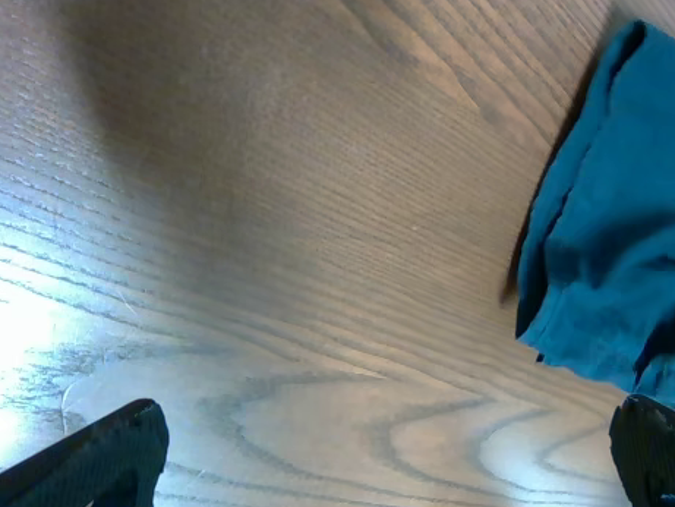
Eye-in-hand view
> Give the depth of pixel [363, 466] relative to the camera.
323mm
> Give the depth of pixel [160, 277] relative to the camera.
239mm
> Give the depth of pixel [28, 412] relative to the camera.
229mm
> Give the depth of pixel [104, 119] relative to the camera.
214mm
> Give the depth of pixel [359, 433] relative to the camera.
314mm
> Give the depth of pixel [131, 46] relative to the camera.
211mm
